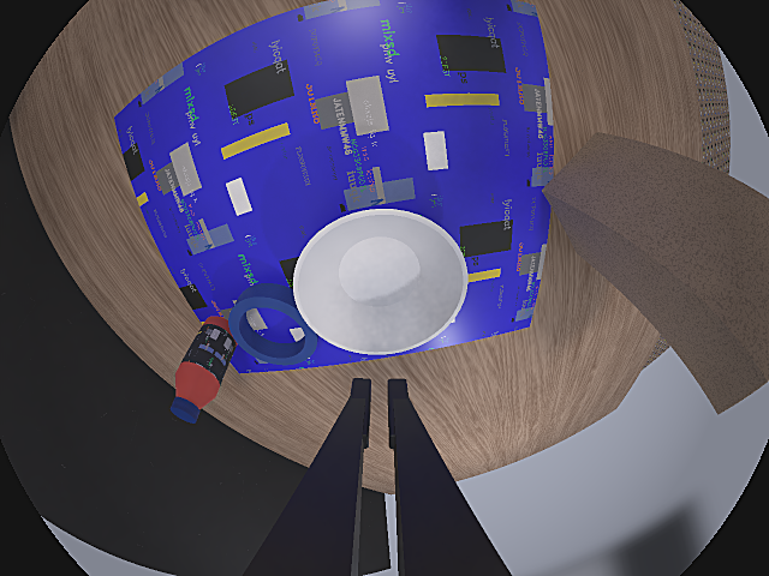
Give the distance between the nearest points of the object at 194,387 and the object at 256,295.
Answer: ~1.0 cm
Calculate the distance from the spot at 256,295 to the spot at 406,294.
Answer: ~14.9 cm
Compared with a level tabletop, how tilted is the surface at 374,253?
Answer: ~0 degrees
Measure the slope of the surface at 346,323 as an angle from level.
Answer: ~47 degrees
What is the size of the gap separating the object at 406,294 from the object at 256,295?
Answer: ~1.4 cm
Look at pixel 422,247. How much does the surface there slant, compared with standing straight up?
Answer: ~45 degrees
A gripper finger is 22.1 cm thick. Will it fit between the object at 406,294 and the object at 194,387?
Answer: no
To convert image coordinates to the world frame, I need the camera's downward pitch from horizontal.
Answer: ~55 degrees
